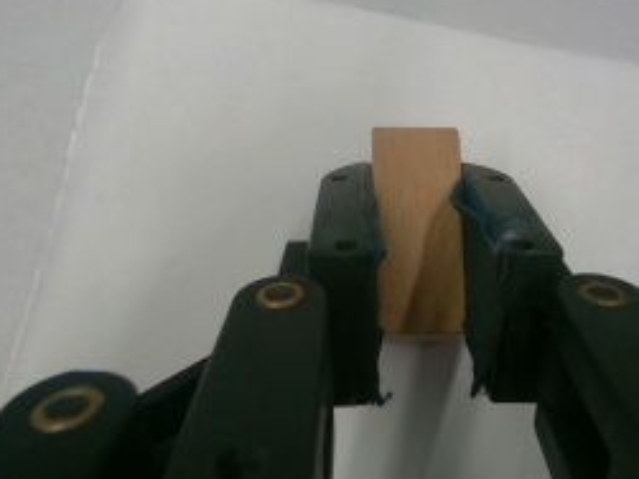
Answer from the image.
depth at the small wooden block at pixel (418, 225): 0.100 m
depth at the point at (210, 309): 0.114 m
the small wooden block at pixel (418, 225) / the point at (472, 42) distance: 0.050 m
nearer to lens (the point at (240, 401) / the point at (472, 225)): the point at (240, 401)
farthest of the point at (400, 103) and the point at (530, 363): the point at (400, 103)
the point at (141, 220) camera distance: 0.121 m
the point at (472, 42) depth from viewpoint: 0.122 m
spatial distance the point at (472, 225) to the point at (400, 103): 0.040 m
